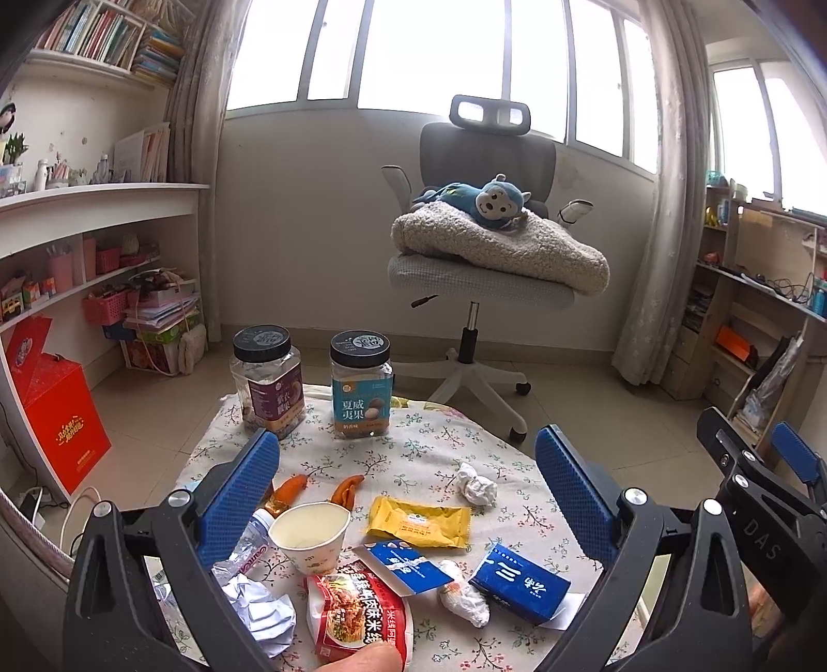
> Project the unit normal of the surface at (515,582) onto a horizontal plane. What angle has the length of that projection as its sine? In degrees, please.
2
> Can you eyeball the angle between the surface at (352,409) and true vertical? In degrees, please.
2
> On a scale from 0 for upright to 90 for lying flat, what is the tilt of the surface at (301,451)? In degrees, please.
90
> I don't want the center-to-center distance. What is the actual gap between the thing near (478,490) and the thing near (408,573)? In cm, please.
12.7
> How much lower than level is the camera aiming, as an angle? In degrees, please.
22
